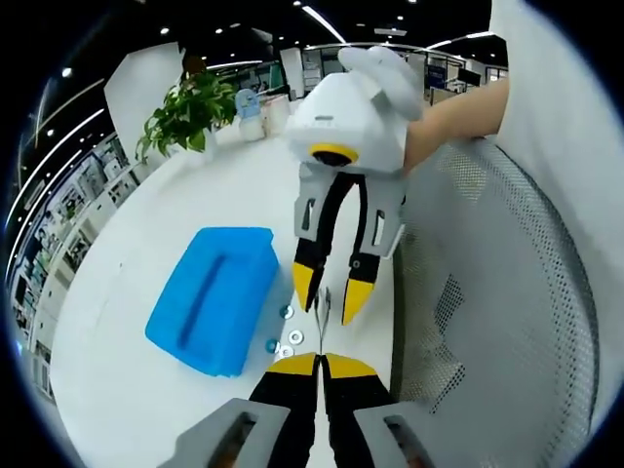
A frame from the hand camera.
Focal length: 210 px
Estimate the real-world distance between point (371, 305) and point (211, 203).
0.389 m
Please report the distance between the lens and point (371, 305).
0.213 m
How far back from the lens is point (302, 197)?
0.164 m
Which is farther away in this picture, point (346, 159) or point (464, 116)?
point (464, 116)
From this vantage point, how far off is point (445, 276)?
0.205 m
